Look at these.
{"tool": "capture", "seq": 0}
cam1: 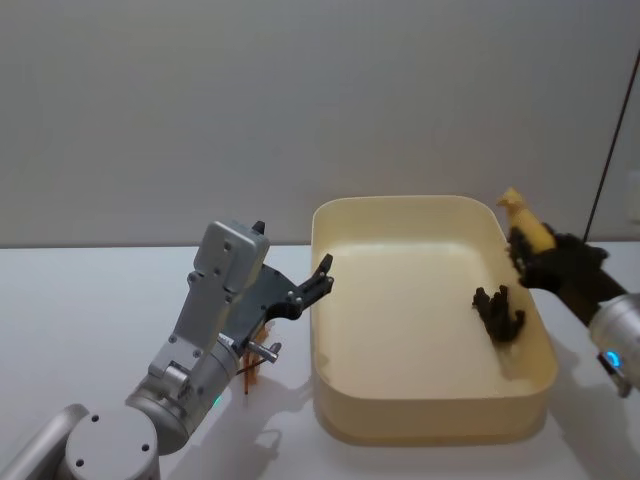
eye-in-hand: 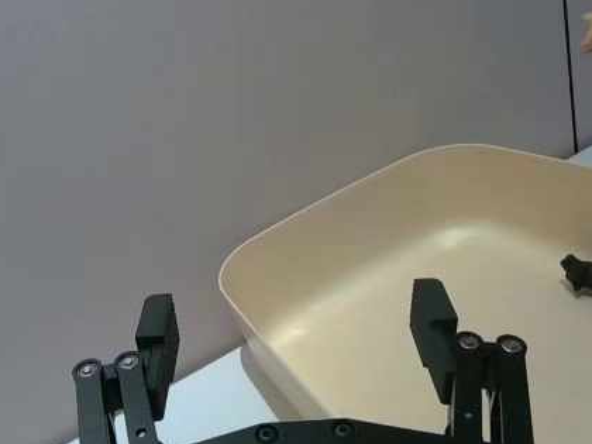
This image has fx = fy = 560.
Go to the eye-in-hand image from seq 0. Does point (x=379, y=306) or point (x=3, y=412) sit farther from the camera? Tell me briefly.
Point (x=379, y=306), it's more distant.
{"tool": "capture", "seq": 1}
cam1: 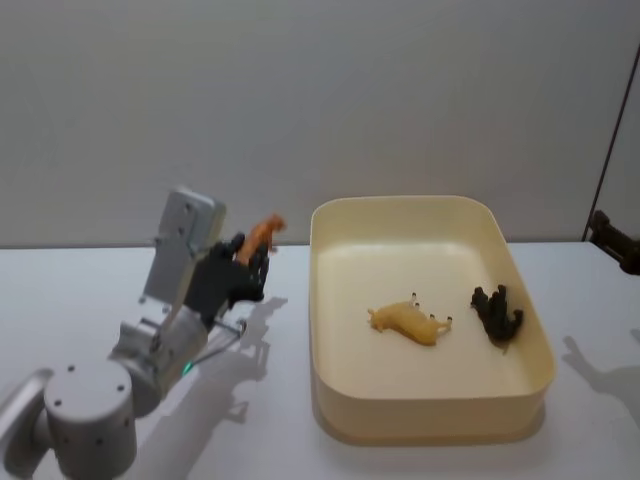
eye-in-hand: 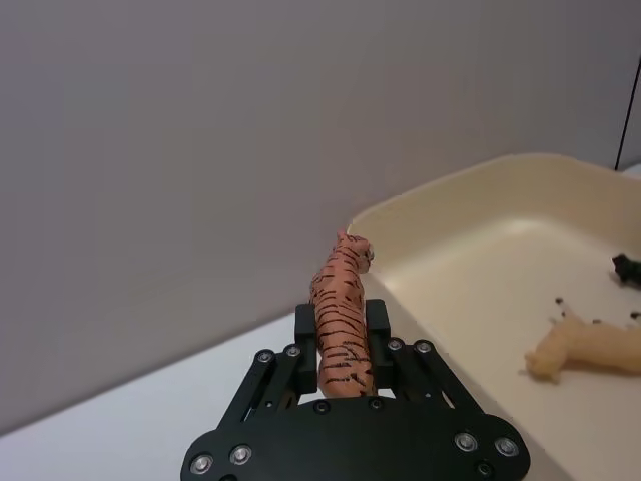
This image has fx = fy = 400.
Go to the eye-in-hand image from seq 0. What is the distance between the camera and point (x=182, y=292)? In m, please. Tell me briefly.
It's about 0.396 metres away.
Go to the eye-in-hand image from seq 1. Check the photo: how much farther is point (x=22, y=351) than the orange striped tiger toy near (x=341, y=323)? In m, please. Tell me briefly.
I'd say 0.121 metres.
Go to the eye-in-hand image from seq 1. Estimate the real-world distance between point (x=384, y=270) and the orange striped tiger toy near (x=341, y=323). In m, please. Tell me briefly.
roughly 0.223 metres
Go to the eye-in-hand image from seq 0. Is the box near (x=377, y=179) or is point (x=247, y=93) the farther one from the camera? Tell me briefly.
I think the box near (x=377, y=179).
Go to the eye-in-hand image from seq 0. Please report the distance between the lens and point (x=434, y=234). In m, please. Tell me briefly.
0.474 metres from the camera.
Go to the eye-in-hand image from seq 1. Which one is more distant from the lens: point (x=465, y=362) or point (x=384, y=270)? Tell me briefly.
Point (x=384, y=270), I'd say.
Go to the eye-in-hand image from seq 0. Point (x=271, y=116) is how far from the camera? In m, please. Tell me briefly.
Maybe 0.397 metres.
